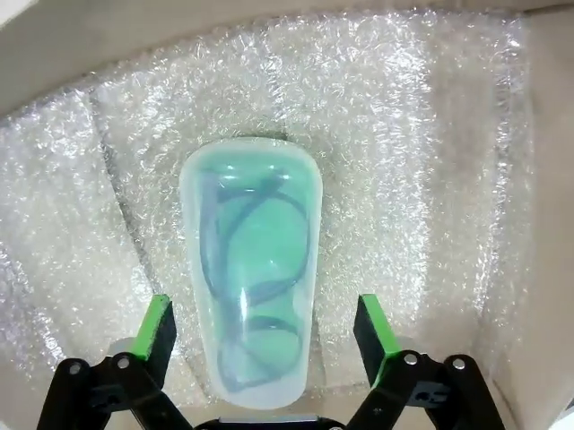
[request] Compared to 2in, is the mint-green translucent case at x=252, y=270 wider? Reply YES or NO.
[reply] YES
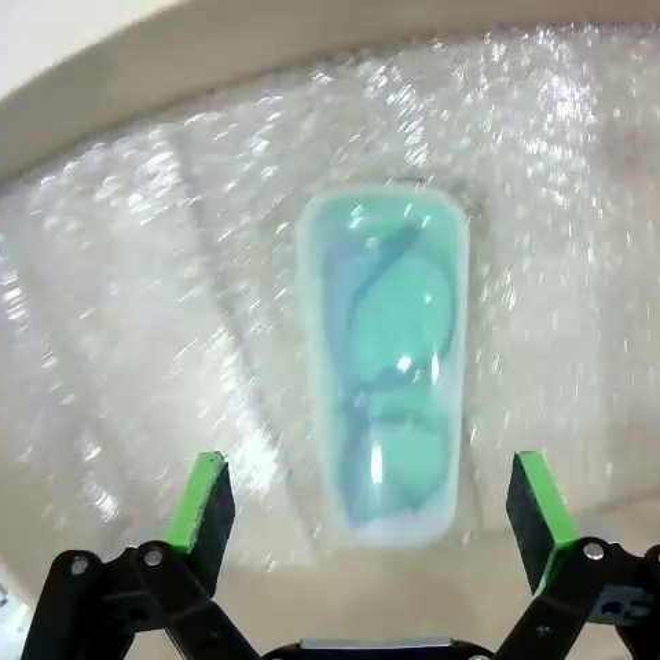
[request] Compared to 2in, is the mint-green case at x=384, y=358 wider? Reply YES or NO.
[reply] YES
